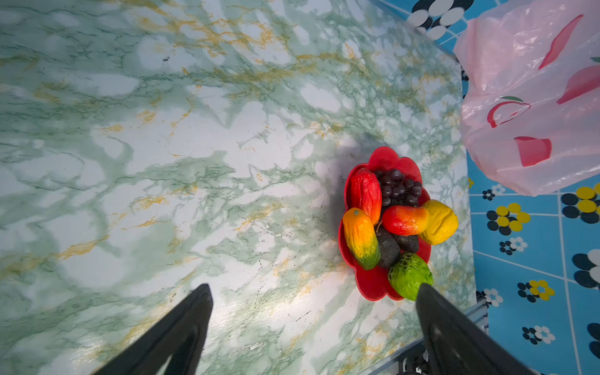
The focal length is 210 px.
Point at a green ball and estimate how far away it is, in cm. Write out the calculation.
Location: (409, 272)
Edge pixels: (395, 290), (424, 261)
Size in pixels = sqrt((424 - 395)**2 + (290 - 261)**2) = 41 px
True size ~ 6.9 cm
Depth = focal length * true size / size in pixels = 210 * 6.9 / 41 = 35.3 cm
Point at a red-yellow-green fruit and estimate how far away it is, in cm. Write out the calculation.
Location: (359, 231)
Edge pixels: (346, 243), (375, 234)
Size in pixels = sqrt((375 - 346)**2 + (243 - 234)**2) = 30 px
True size ~ 4.3 cm
Depth = focal length * true size / size in pixels = 210 * 4.3 / 30 = 30.1 cm
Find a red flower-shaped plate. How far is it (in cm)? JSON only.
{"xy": [373, 285], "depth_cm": 36.2}
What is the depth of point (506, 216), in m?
0.64
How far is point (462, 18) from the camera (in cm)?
59.0
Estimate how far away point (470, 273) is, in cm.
62.7
